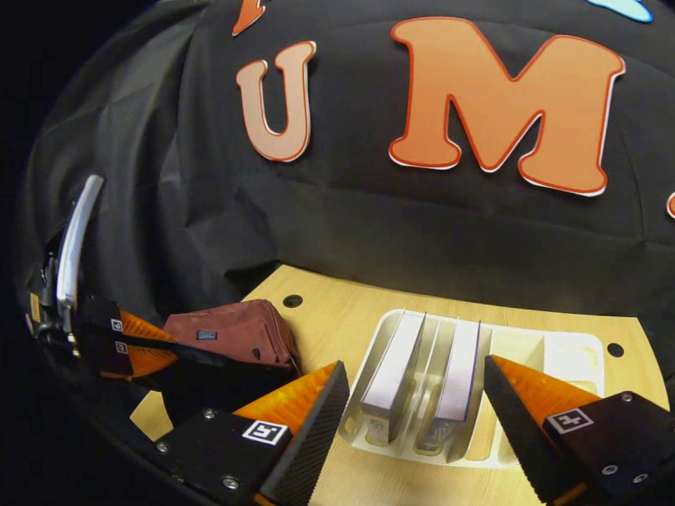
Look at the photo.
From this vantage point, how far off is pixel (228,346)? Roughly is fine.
roughly 0.46 m

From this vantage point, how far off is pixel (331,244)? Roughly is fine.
roughly 0.66 m

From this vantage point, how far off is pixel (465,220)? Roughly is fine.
roughly 0.43 m

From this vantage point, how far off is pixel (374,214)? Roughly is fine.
roughly 0.53 m

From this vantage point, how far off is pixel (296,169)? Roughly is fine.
roughly 0.55 m

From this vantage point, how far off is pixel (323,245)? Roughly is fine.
roughly 0.67 m

